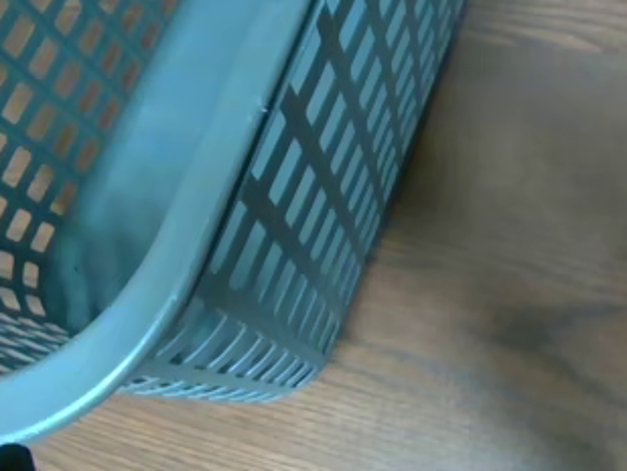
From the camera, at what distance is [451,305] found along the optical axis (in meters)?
0.427

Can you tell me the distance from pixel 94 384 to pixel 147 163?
370 millimetres

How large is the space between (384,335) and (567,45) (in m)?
0.249

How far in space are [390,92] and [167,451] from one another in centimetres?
28.2

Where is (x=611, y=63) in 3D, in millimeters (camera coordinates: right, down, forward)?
(210, -121, 456)

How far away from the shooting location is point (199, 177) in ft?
0.605

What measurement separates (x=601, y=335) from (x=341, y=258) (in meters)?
0.170

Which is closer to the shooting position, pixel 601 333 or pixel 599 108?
pixel 601 333

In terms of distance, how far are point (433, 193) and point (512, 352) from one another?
0.122 m

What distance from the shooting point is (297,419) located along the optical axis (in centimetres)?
43.1

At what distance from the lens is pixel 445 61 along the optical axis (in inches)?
19.48

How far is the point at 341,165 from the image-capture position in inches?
11.76

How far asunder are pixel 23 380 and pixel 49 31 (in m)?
0.335

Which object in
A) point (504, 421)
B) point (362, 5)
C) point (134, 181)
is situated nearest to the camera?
point (362, 5)

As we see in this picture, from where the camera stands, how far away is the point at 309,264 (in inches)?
12.25

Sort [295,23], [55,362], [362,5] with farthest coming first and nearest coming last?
[362,5], [295,23], [55,362]

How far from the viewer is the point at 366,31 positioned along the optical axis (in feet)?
0.890

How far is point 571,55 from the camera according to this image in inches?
18.39

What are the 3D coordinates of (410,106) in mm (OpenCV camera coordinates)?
(61, -80, 409)

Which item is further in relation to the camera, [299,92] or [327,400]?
[327,400]

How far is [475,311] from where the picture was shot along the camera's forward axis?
42.1 centimetres

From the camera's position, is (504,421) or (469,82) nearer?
(504,421)

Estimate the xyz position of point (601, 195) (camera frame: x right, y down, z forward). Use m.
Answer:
(0.189, -0.026, 0.424)
